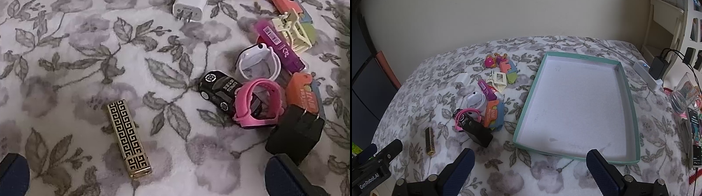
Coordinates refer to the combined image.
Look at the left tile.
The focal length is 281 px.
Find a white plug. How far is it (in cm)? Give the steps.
Location: (190, 2)
Opposite edges: (174, 1), (205, 7)
Size in the image = sqrt((205 - 174)^2 + (7 - 1)^2) = 32 px
Real size: about 4.3 cm
Distance = focal length * real size / size in the image = 281 * 4.3 / 32 = 37.8 cm
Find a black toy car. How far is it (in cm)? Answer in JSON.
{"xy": [218, 87], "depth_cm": 28.0}
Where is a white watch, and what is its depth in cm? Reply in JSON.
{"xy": [255, 58], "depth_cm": 31.0}
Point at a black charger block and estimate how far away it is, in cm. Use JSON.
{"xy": [295, 135], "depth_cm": 21.7}
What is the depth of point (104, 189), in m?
0.243
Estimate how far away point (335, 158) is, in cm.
23.8
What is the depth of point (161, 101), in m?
0.302
